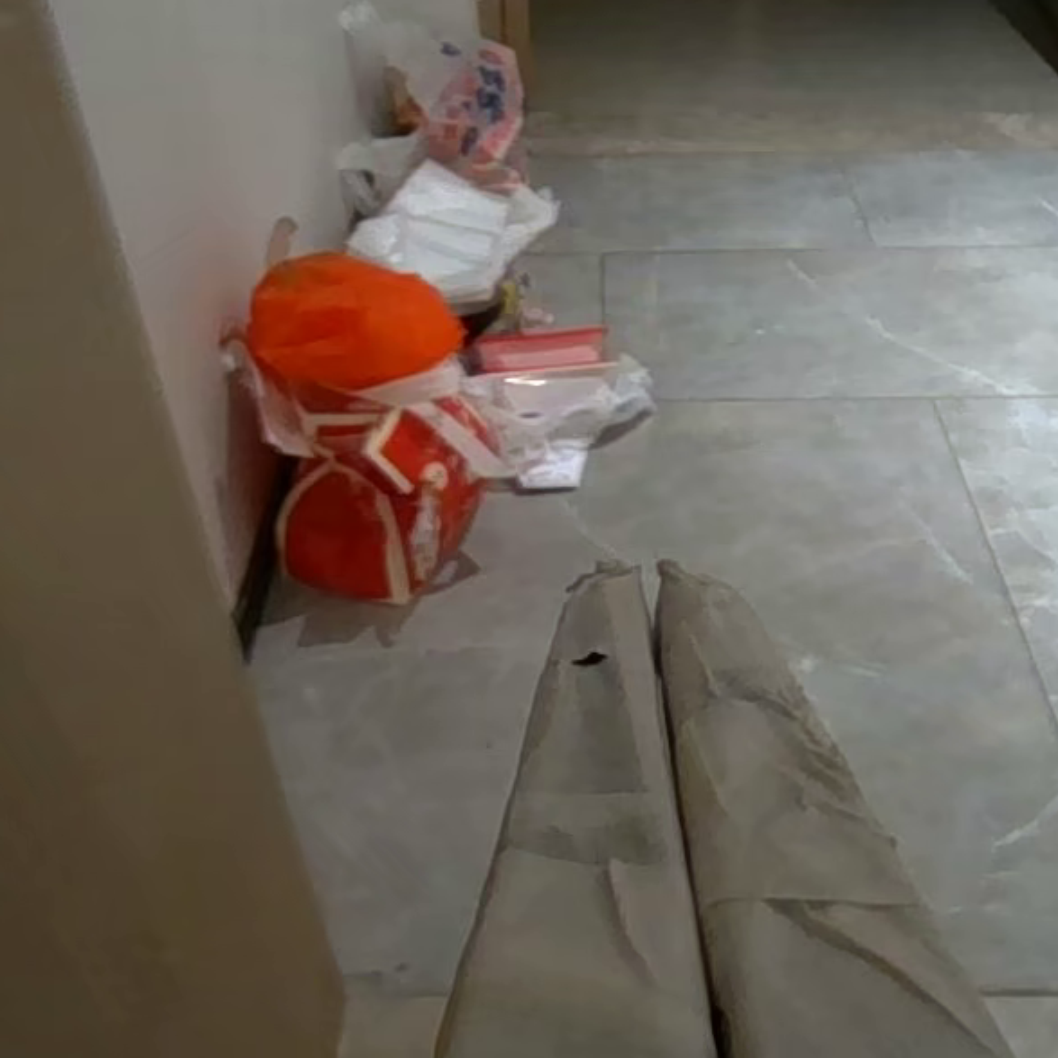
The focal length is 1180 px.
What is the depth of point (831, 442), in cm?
139.5
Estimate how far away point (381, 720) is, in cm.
110.0
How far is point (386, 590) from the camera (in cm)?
119.6
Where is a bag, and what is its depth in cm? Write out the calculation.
Position in the image: (355, 336)
Endpoints: (336, 254), (412, 599)
Span in pixels = √((412 - 336)² + (599 - 254)²) = 353 px
True span ≈ 33.8 cm
Distance from the camera = focal length · true span / span in pixels = 1180 · 33.8 / 353 = 113.0 cm
